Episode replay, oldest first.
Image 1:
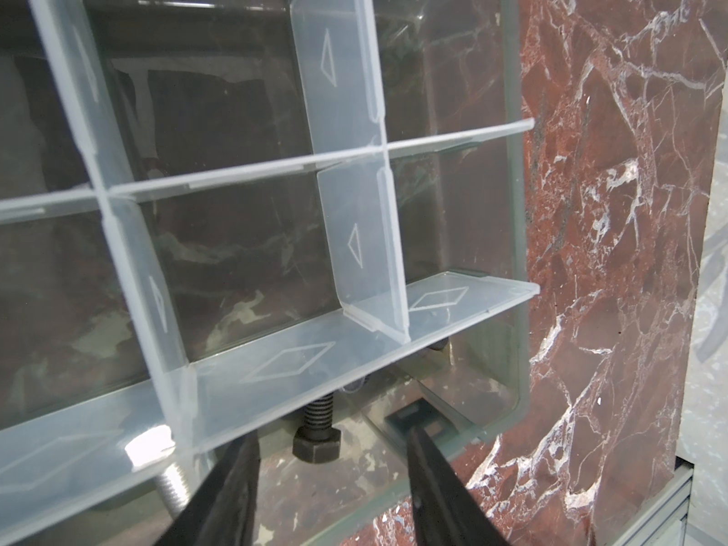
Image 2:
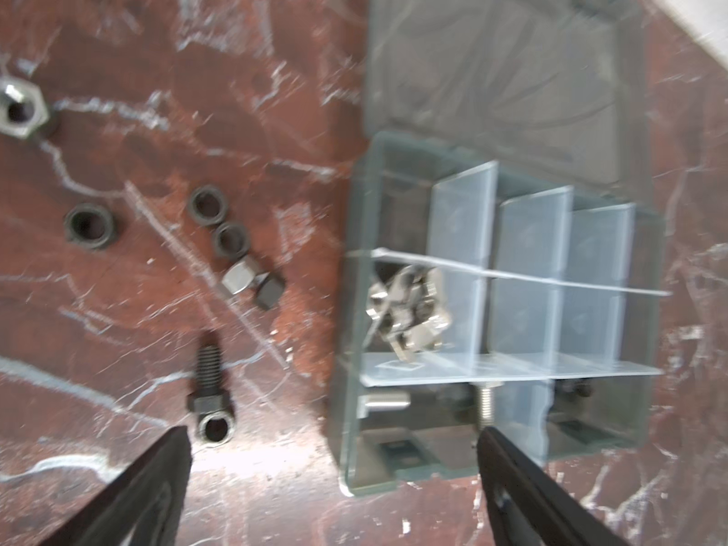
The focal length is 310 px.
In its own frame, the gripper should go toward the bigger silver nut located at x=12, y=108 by 0.16 m to the left and 0.09 m up.
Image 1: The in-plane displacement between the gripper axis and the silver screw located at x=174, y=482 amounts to 0.06 m to the left and 0.03 m down.
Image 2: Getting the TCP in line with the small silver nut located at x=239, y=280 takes 0.05 m to the left and 0.01 m up.
